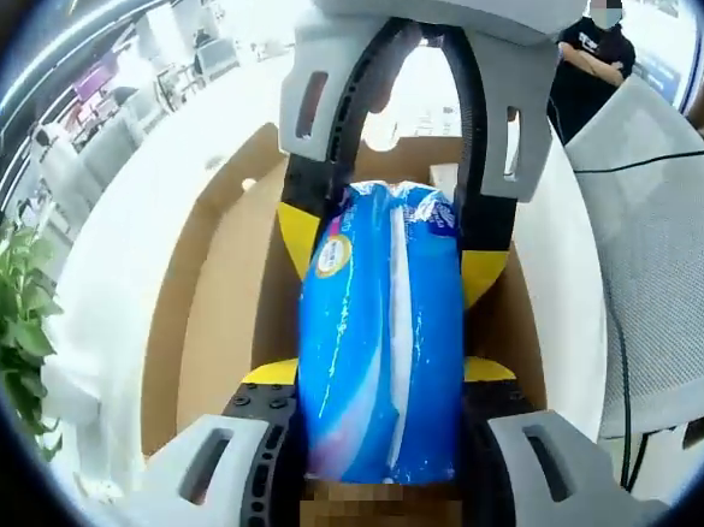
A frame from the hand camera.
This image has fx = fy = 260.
Query: Estimate the real-world distance between pixel (501, 249) and pixel (320, 99).
Result: Straight line: 8.7 centimetres.
Query: Estimate the real-world distance between pixel (324, 41) and pixel (302, 230).
Result: Straight line: 7.6 centimetres.
Query: Estimate the real-world distance between pixel (220, 60) and pixel (343, 58).
Result: Straight line: 310.5 centimetres.
Query: Guess how far pixel (441, 70) is from the lens.
Result: Pixel (441, 70) sits about 46.2 centimetres away.
Query: Which one is farther, camera-wise: pixel (343, 58) or pixel (501, 249)?
Result: That would be pixel (501, 249).
Query: Tell me the distance from the viewpoint to pixel (320, 99).
Result: About 7.5 centimetres.
